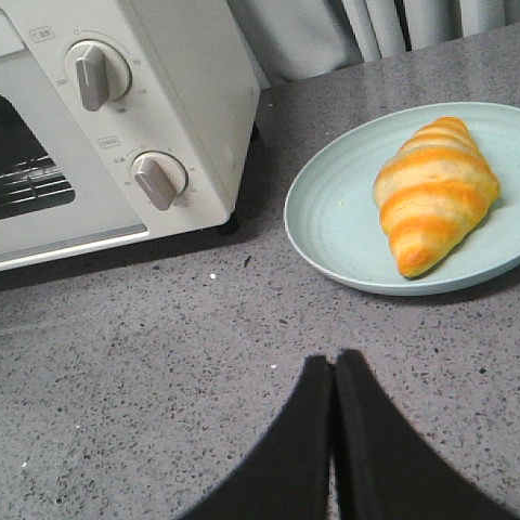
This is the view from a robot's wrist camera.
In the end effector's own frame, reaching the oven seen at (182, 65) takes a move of ten centimetres left, six centimetres up and twenty-eight centimetres forward.
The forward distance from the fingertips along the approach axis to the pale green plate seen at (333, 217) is twenty-nine centimetres.
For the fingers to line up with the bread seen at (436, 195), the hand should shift six centimetres right.
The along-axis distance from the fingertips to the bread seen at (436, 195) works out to twenty-two centimetres.
